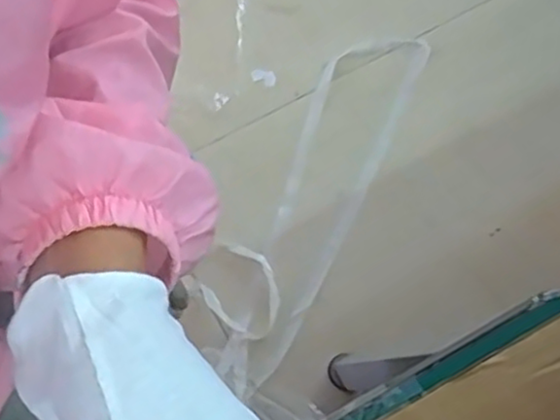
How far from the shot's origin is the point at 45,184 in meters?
0.24

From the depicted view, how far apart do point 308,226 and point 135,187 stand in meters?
0.93

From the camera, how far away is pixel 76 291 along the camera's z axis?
0.21m

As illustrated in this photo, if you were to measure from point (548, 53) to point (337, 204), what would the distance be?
523 mm

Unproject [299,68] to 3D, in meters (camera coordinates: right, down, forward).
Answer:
(0.026, -0.235, 1.192)

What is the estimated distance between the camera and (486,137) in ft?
4.99

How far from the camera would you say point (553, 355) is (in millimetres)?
341

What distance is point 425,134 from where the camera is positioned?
5.279ft

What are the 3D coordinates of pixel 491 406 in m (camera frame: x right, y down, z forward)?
(0.090, 0.087, 0.330)

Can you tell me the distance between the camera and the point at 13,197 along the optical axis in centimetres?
24.4

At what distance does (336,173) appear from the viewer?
117.0 centimetres

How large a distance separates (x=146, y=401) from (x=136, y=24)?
17.3 cm

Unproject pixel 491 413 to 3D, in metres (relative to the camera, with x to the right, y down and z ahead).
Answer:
(0.090, 0.090, 0.330)

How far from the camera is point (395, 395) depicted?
1.082 feet

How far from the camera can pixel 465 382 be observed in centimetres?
33.2
